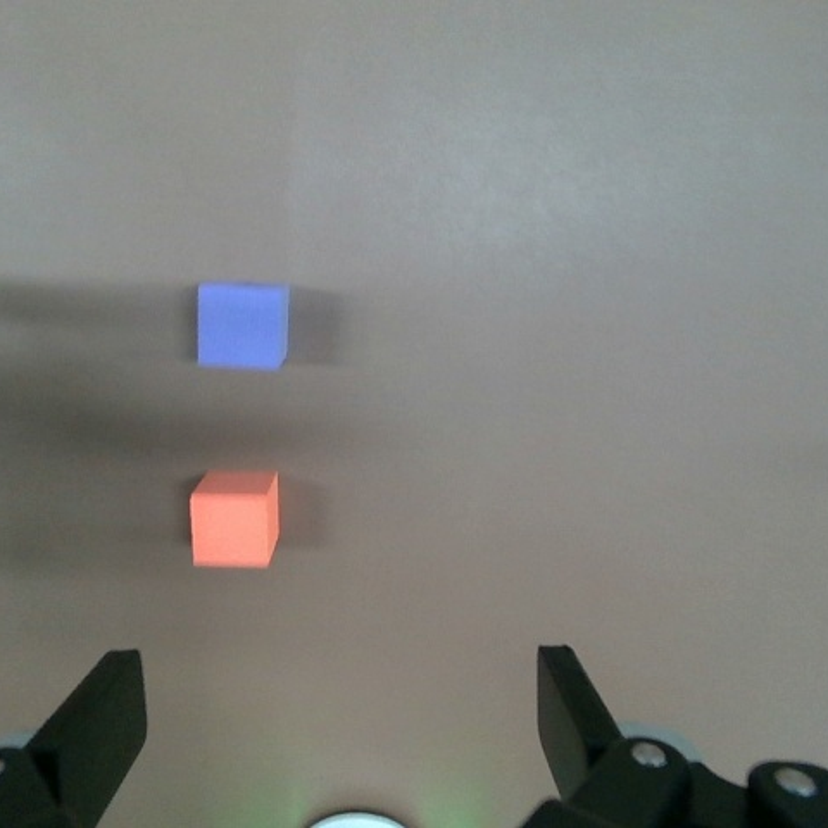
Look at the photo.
Which image direction, right or left, takes a centred tool toward the orange block seen at <233, 504>? left
In normalised coordinates running from -1 at the right edge to +1 at the left edge, is the blue block seen at <240, 318>'s horizontal coordinate positive or negative? positive
